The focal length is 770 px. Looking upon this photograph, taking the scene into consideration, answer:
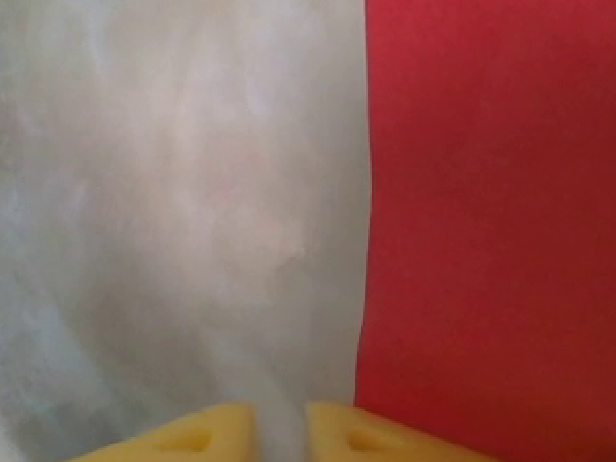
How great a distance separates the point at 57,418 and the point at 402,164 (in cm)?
11.7

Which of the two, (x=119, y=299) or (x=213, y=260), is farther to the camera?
(x=119, y=299)

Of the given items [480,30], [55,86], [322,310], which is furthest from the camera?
[55,86]

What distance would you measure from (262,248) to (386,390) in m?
0.024

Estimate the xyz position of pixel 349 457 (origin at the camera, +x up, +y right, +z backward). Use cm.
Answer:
(-2.2, 0.4, -7.7)

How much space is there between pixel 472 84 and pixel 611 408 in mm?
30

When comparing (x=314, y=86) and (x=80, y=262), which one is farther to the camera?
(x=80, y=262)

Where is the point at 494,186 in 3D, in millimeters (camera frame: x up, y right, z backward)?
(4, 17, -69)

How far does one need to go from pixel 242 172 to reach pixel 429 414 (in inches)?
1.46

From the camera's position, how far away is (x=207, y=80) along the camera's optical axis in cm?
9.8

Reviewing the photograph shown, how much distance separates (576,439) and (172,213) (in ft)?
0.209

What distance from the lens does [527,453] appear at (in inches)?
2.95

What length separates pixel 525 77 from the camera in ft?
0.211

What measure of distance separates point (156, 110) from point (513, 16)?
60mm

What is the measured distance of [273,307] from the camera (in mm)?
100

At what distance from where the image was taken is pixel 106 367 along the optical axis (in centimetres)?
14.1

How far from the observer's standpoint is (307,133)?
8.7 cm

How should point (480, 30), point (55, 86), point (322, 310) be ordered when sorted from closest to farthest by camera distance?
point (480, 30), point (322, 310), point (55, 86)

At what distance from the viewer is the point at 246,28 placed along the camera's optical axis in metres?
0.090

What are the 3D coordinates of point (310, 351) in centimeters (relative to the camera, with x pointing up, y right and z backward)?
(-1.5, 0.0, -9.7)

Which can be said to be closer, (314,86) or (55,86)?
(314,86)

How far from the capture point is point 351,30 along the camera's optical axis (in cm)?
7.8

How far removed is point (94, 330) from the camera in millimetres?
141
